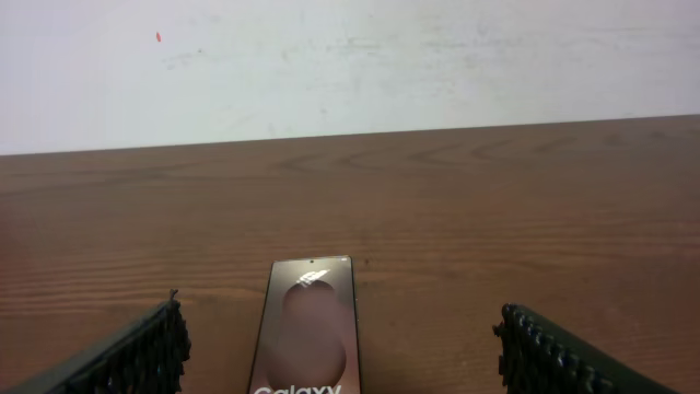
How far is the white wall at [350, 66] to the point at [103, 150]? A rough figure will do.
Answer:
17 in.
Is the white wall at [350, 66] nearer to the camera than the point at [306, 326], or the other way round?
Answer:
The point at [306, 326].
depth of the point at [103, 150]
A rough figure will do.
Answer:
23 in.
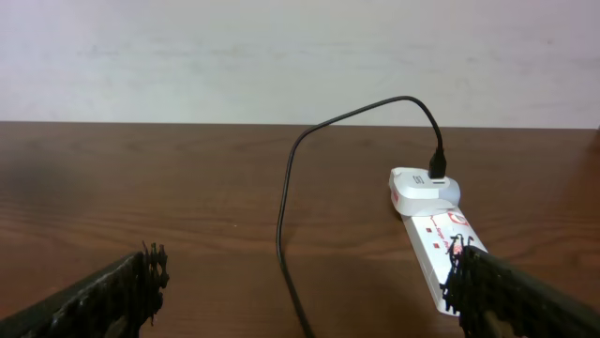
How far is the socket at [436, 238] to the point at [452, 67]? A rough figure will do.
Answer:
15 in.
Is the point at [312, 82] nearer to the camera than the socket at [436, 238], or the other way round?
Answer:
The socket at [436, 238].
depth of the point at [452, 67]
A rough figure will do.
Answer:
22 in.
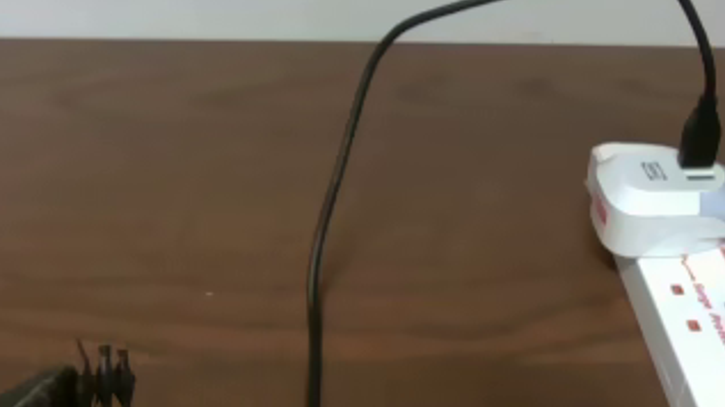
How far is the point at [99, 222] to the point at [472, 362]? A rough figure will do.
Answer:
9 in.
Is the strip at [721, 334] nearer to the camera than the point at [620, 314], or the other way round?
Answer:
The strip at [721, 334].
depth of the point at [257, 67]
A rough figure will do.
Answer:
23 in.
